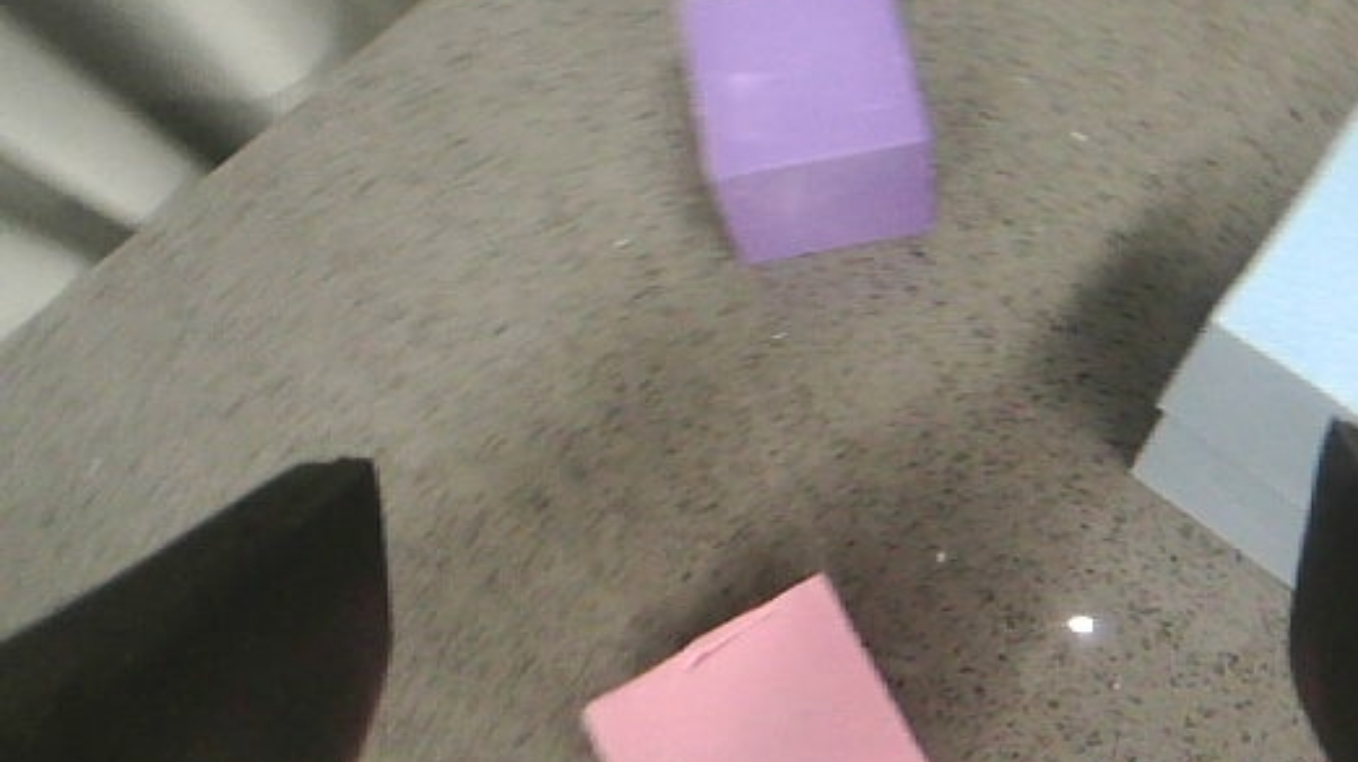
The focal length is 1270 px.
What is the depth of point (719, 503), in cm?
35.9
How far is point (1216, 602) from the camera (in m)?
0.339
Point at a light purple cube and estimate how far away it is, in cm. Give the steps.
Pixel: (812, 118)
Edges: (700, 132), (920, 93)
Apparent size = sqrt((920 - 700)^2 + (132 - 93)^2) = 223 px
Physical size: about 6.0 cm
Depth = focal length * physical size / apparent size = 1270 * 6.0 / 223 = 34.2 cm
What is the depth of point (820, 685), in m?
0.281
